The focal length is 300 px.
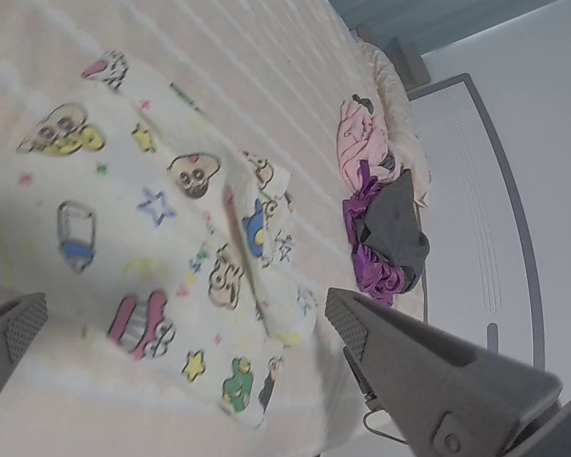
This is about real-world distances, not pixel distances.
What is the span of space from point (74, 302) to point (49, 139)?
90 mm

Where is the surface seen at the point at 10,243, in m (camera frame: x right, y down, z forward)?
(-0.125, 0.015, 0.104)

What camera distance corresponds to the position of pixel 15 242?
10.6 cm

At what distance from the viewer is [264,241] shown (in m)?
0.248

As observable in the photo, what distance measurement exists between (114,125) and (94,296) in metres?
0.102

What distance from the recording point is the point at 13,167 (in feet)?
0.353

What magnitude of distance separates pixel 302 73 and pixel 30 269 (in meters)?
0.571

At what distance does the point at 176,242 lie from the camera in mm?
185

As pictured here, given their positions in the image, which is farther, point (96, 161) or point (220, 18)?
point (220, 18)

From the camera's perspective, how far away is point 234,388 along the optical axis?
22.6 cm

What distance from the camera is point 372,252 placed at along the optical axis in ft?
2.042

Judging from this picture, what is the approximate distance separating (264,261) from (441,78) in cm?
178.4

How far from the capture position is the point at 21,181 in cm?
10.9

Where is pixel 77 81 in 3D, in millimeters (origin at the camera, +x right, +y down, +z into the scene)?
(-133, -92, 146)

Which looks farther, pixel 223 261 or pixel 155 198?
pixel 223 261

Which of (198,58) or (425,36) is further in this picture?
(425,36)

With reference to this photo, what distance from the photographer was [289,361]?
37.4cm

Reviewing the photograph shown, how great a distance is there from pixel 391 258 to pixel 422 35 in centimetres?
161.2

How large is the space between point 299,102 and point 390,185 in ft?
1.017

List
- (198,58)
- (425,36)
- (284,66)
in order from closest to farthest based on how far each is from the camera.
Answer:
1. (198,58)
2. (284,66)
3. (425,36)

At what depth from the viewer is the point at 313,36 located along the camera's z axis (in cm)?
68.9

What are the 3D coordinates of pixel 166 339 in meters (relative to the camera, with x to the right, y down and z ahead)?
(-0.067, 0.070, 0.173)

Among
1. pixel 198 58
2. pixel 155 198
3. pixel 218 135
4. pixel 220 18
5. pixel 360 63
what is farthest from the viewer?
pixel 360 63
